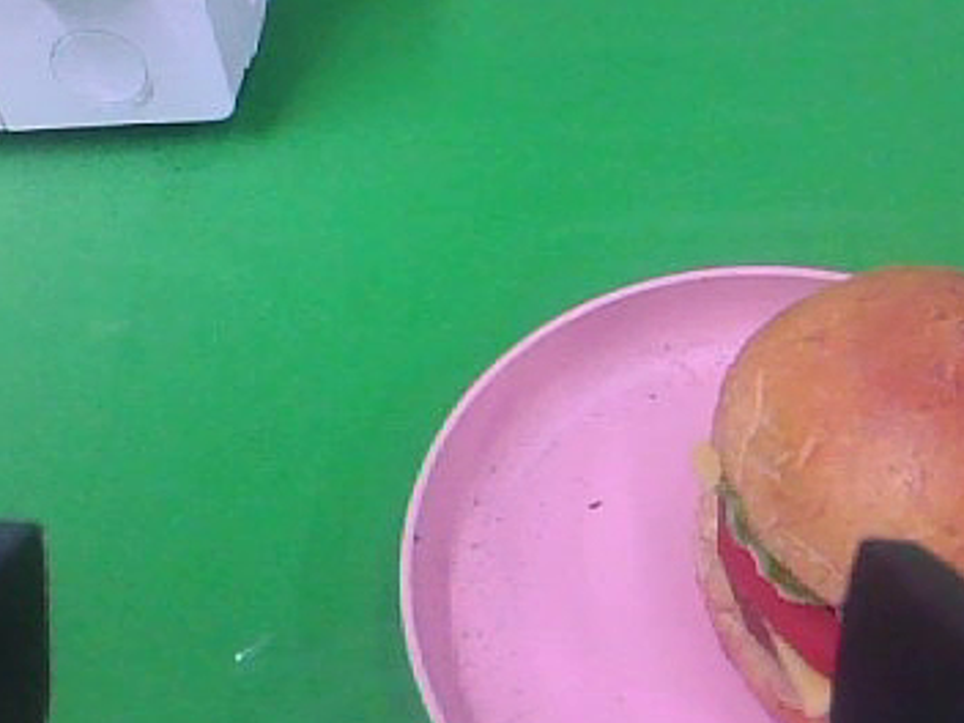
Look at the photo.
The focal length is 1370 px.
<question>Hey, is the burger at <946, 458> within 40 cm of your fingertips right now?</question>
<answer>yes</answer>
